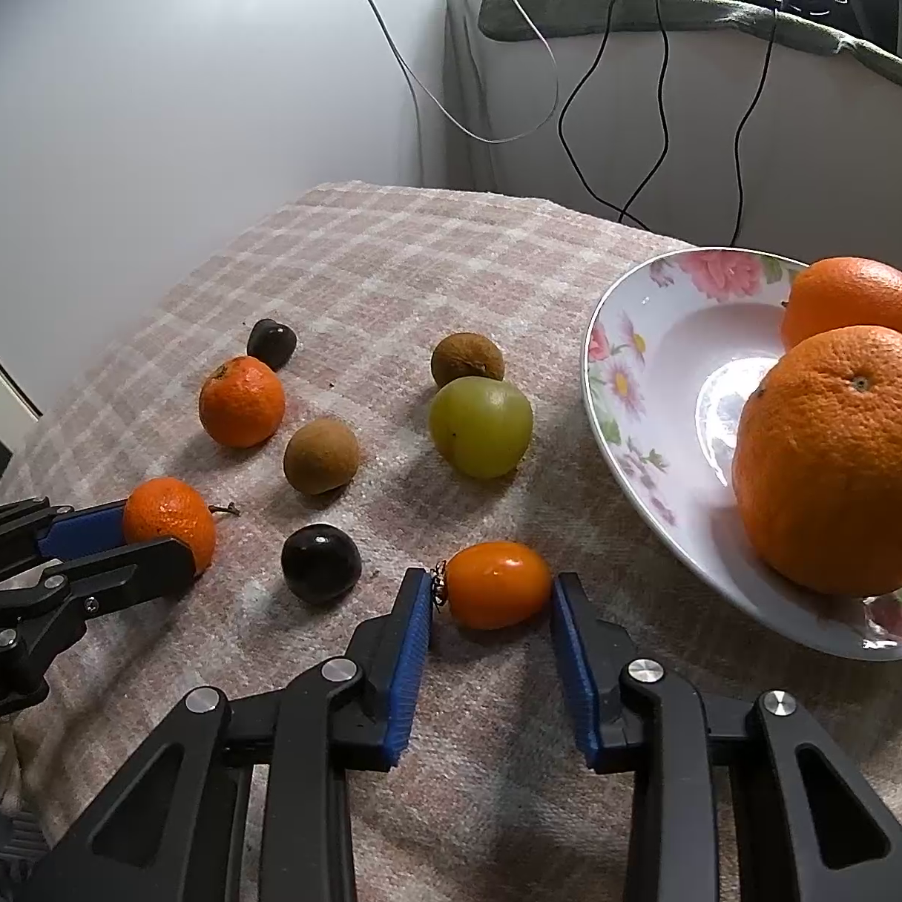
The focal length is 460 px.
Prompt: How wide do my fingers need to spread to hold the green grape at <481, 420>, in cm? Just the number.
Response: 3.3

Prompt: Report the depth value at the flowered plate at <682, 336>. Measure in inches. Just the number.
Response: 6.3

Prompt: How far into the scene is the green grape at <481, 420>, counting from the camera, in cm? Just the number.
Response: 13.8

